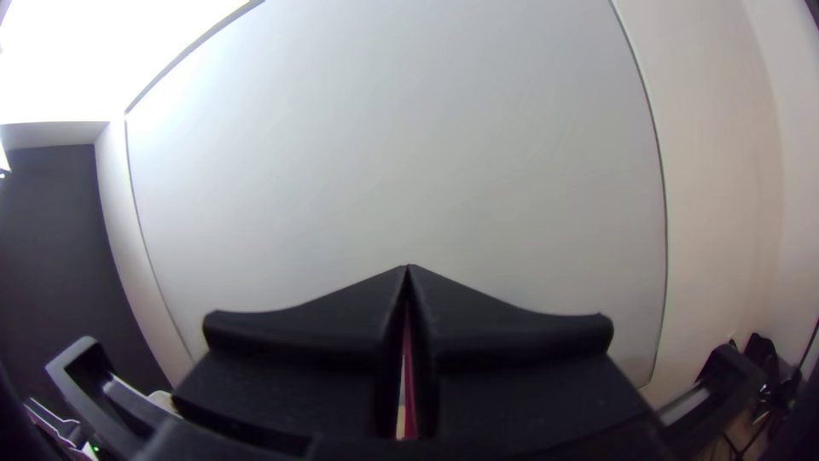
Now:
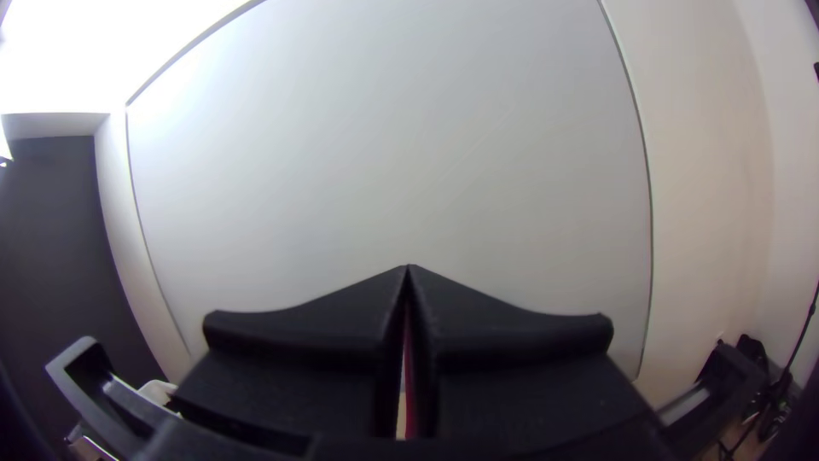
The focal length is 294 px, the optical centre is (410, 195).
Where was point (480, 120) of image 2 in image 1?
[491, 121]
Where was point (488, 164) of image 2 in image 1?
[499, 166]
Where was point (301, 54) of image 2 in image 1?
[302, 55]
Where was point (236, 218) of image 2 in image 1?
[239, 225]
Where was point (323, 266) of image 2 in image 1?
[330, 275]
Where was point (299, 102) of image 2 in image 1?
[302, 104]
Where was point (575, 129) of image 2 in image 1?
[588, 129]
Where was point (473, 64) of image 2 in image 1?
[481, 62]
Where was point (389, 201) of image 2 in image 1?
[397, 207]
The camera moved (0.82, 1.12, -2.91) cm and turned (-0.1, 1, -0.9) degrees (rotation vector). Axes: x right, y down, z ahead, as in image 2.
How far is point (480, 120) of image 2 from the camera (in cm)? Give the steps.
In image 1: (491, 121)
Lens distortion: small
Without the rotation = (491, 121) rotated by (0.1, -1, 0.9) degrees = (487, 122)
Disparity in x = 487 - 480 = 7 px, too small to triangulate
Depth by eye ~ 66.0 cm
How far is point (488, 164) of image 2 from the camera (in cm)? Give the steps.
In image 1: (499, 166)
Lens distortion: small
Without the rotation = (499, 166) rotated by (0.1, -1, 0.9) degrees = (494, 167)
Disparity in x = 494 - 488 = 6 px, too small to triangulate
Depth by eye ~ 67.1 cm
